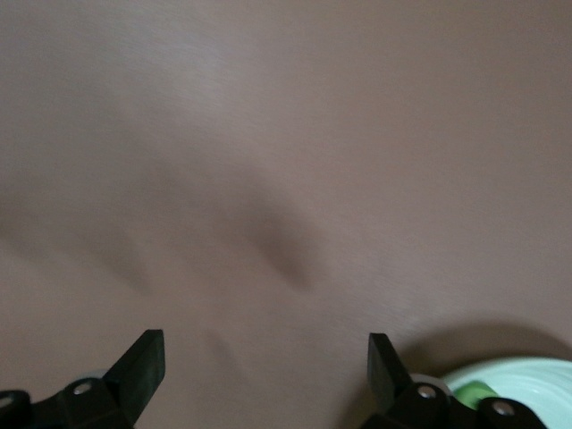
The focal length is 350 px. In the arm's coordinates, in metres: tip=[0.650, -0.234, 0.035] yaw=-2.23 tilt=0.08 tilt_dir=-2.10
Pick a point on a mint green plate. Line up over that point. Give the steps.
Mint green plate: pixel (537, 382)
Spot straight below the gripper: (265, 319)
Gap right in the picture ≈ 0.163 m
Gap up in the picture ≈ -0.043 m
Picture right, in the arm's axes = (cos(yaw), sin(yaw)) = (cos(-2.23), sin(-2.23)) = (-0.612, -0.790)
Picture up, in the arm's axes = (-sin(yaw), cos(yaw)) = (0.790, -0.612)
Move = gap right * picture right + gap up * picture up = 0.163 * (-0.612, -0.790) + (-0.043) * (0.790, -0.612) = (-0.134, -0.102) m
New position = tip + move = (0.650, -0.234) + (-0.134, -0.102) = (0.516, -0.336) m
Length of the move = sqrt((-0.134)^2 + (-0.102)^2) = 0.168 m
Lined up before the move (within 0.02 m)? 0.168 >= 0.02, so no
